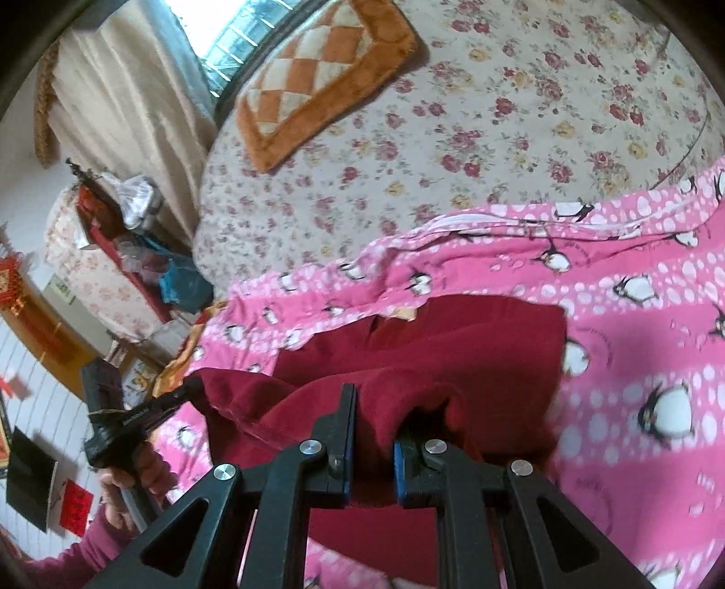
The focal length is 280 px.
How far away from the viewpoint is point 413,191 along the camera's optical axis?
0.355 metres

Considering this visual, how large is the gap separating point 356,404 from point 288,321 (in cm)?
51.7

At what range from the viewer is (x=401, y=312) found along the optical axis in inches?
15.00

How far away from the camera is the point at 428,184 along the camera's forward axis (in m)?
0.338

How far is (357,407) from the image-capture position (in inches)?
3.83

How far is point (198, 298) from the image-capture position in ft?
3.351

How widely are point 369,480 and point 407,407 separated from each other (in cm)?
2.9

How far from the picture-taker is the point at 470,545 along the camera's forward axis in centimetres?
4.2

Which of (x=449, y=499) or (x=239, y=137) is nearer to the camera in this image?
(x=449, y=499)

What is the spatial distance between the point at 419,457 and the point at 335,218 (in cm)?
42.9

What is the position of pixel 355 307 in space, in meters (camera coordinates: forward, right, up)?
(0.472, -0.016, 0.024)

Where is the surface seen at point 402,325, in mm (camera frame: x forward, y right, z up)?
(365, 49, -6)

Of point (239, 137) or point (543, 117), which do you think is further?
point (239, 137)

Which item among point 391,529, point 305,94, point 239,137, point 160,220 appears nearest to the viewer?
point 391,529

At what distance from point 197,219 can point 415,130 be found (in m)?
0.861

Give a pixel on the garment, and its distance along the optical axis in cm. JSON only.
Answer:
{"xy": [453, 358], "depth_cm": 23.9}

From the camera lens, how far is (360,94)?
0.305m

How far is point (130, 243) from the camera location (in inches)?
33.16

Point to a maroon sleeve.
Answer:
(82, 557)
